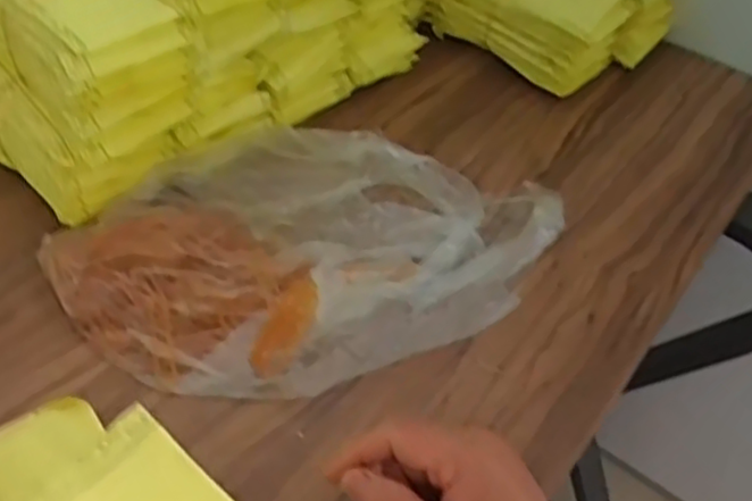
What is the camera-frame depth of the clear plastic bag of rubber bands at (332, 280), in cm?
52.3
